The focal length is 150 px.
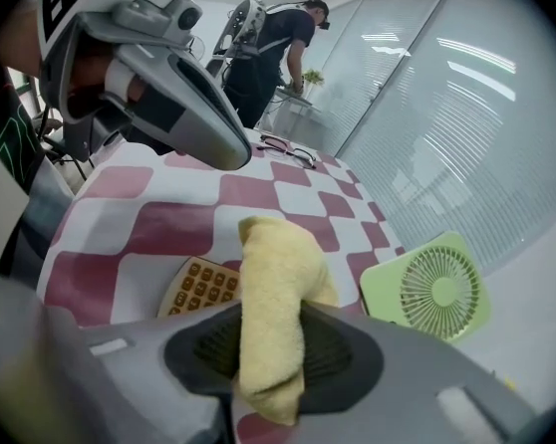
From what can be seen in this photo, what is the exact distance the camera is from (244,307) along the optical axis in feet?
0.277

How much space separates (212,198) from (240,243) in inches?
2.63

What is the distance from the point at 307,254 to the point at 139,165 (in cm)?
23.4

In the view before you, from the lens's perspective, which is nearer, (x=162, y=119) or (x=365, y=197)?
(x=162, y=119)

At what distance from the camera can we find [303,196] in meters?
0.247

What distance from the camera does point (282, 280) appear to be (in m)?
0.093

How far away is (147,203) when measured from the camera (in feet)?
0.430

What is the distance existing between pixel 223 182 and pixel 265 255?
138 mm

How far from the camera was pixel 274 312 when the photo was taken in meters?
0.079

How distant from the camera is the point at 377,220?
1.039 ft

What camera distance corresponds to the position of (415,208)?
0.550 meters

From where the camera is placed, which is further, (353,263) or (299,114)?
(299,114)

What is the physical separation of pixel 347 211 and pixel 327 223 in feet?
0.262

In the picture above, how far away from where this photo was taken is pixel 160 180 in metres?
0.154

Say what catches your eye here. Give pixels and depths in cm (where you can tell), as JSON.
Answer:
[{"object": "calculator", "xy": [201, 288], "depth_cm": 11.0}, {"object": "green desk fan", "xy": [433, 290]}, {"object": "yellow cloth", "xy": [272, 312], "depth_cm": 7.9}, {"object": "person", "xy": [273, 51]}]

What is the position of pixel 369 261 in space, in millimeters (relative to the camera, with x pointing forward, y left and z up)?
(217, -147, -63)

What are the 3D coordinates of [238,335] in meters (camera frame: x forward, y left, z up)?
(0.079, 0.025, -0.072)

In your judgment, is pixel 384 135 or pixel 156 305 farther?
pixel 384 135
